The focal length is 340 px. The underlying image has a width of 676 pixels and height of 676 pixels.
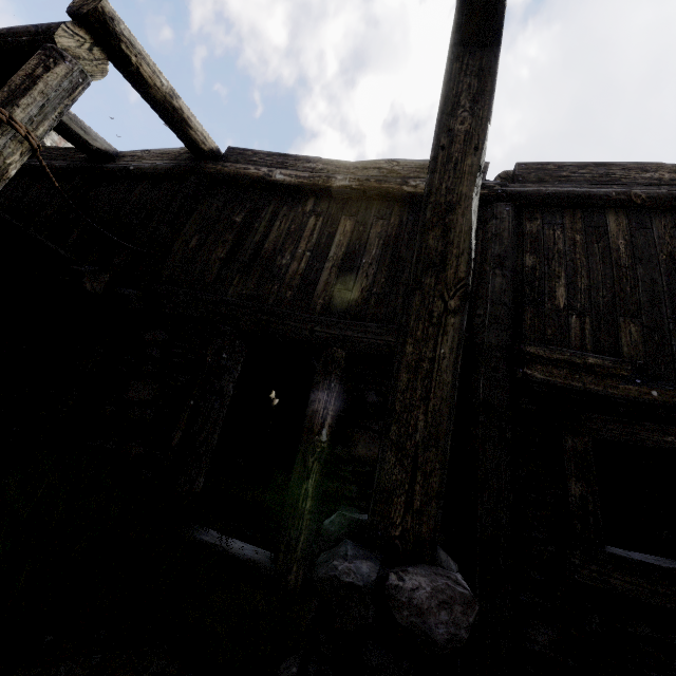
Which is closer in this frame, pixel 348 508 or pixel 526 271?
pixel 348 508

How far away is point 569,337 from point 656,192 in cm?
231

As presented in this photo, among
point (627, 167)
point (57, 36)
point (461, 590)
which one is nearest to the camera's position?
point (461, 590)

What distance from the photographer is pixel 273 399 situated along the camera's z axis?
11039mm

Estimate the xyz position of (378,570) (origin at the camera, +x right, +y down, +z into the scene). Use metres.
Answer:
(0.15, 0.86, 1.25)

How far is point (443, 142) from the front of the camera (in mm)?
1794

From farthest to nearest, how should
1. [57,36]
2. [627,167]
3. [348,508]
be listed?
1. [627,167]
2. [57,36]
3. [348,508]

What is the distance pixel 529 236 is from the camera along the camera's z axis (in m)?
4.29

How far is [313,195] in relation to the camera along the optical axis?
5.22 m

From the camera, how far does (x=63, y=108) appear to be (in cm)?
351

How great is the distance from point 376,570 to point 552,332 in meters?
3.44

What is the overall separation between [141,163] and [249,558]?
6447 millimetres

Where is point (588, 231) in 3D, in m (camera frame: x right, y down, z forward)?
(3.10, -1.31, 4.18)

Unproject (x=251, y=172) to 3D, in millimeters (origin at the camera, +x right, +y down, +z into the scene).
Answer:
(-1378, -2646, 5410)

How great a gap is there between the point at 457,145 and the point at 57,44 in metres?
4.40

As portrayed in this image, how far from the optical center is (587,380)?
342 cm

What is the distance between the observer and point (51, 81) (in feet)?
11.0

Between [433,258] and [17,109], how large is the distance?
4182 millimetres

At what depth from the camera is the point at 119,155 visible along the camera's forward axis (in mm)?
6430

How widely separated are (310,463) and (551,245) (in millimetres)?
3862

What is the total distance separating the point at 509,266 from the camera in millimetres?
3977

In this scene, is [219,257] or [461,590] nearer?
[461,590]

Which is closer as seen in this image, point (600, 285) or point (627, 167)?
point (600, 285)
